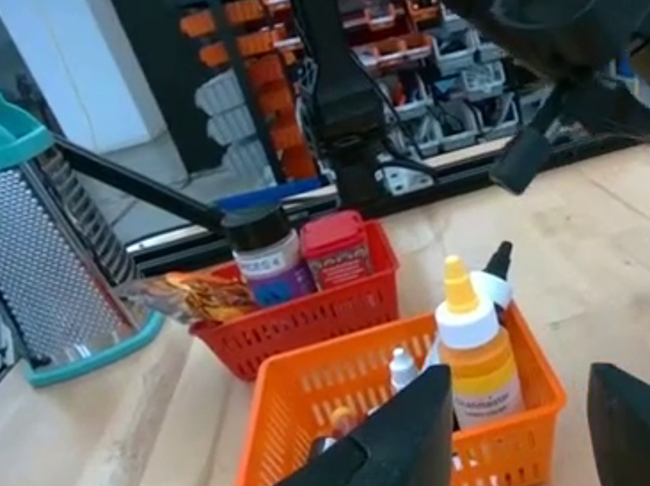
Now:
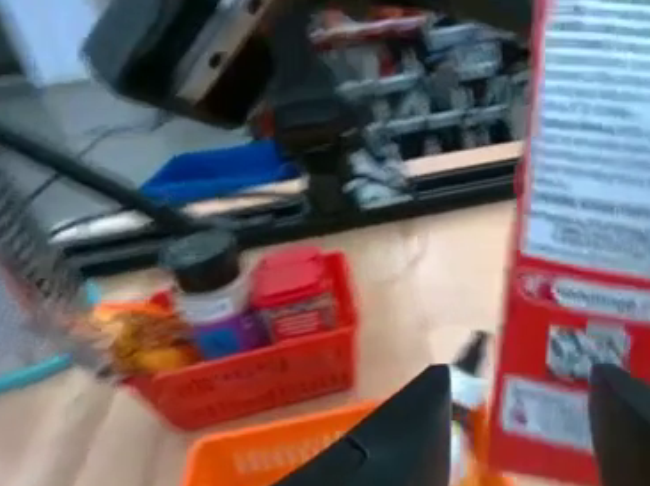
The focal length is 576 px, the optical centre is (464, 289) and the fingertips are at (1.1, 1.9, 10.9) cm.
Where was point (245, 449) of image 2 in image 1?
[308, 368]
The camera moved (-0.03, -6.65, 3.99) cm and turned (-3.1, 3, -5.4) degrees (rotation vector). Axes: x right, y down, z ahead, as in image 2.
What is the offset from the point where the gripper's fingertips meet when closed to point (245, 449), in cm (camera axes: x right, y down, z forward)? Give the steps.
Same point in image 1: (308, 368)
Lens distortion: small
With the camera's turn undone = (308, 368) rotated by (3.1, -3, 5.4) degrees = (271, 321)
Parallax in y = 321 - 449 = -128 px
Pixels from centre = 321 - 289 = 32 px
Depth = (focal length * move down - pixels from centre * move ahead) / parallax = (576 * (-6.65) - 32 * 3.99) / (-128) = (-3830.4 - 127.68) / (-128) = -3958.08 / (-128) = 30.9 cm
Right of the camera = (x - centre x) * depth / focal length = (245 - 464) * 30.9 / 576 = -11.7 cm
Down from the camera = (y - centre y) * depth / focal length = (449 - 289) * 30.9 / 576 = 8.6 cm
From the fingertips = (right, down, depth) - fingertips = (-11.7, 8.6, 30.9) - (1.1, 1.9, 10.9) = (-12.8, 6.7, 20.0) cm
Between the fingers? no
